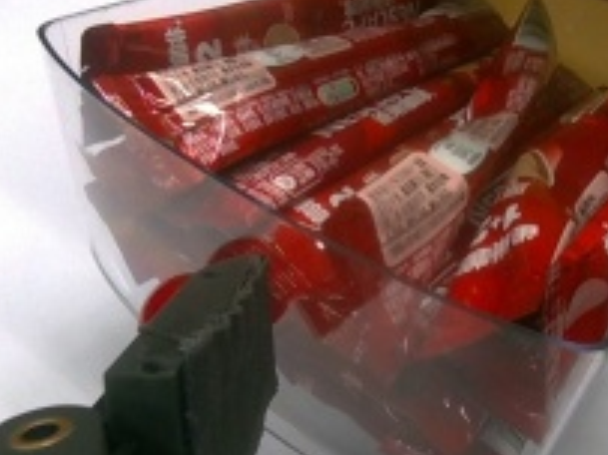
**Question:** nearer the camera? the point at (507, 273) or the point at (76, 312)
**Answer:** point at (507, 273)

**Question:** How far does the camera sit from the point at (10, 97)? Give it in centimetres. Leave out the unit.
**Answer:** 27.2

**Question:** Less than 8.4 cm between the lens and the point at (64, 450)? Reply YES or NO.
**Answer:** YES

**Question:** How far is the point at (507, 273) to the point at (76, 312)? Give it in centimetres. Leave out the unit.
**Answer:** 12.5

